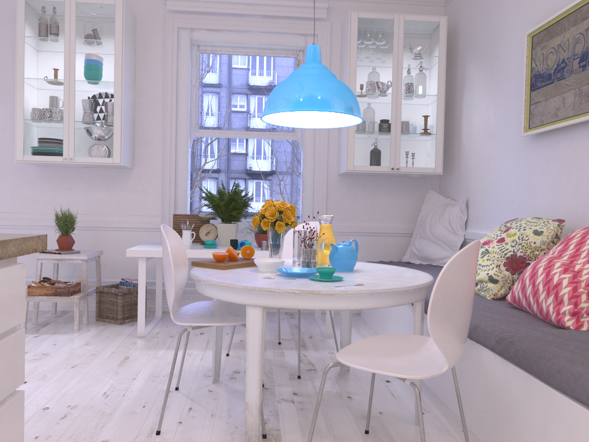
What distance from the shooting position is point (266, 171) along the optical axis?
787 centimetres

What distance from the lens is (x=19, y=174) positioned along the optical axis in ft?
14.3

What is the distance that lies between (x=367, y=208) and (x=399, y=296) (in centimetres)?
264

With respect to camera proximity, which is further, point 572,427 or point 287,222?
point 287,222

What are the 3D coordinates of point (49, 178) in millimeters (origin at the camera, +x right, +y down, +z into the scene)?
(-2108, -364, 4394)

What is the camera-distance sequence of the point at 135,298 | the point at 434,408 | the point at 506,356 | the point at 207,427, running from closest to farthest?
1. the point at 506,356
2. the point at 207,427
3. the point at 434,408
4. the point at 135,298

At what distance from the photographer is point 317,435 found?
209 centimetres

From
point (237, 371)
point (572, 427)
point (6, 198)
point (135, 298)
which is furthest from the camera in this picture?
point (6, 198)

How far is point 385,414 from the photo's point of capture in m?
2.33

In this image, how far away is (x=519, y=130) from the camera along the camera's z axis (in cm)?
328

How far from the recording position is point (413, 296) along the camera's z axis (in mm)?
2095

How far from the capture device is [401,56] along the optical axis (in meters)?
4.20

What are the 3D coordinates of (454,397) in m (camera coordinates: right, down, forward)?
(0.74, 0.81, 2.35)

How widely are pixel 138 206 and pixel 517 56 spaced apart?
318 centimetres

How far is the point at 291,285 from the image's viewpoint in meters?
1.99

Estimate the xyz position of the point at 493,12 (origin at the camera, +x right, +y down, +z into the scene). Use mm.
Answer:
(1433, -1495, 3667)

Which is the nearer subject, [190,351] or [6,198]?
[190,351]

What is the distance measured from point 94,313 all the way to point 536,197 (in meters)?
3.48

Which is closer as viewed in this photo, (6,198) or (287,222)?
(287,222)

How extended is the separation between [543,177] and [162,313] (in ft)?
10.2

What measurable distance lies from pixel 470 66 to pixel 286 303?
9.79 feet

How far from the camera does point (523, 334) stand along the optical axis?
6.22ft

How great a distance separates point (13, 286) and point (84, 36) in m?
3.36
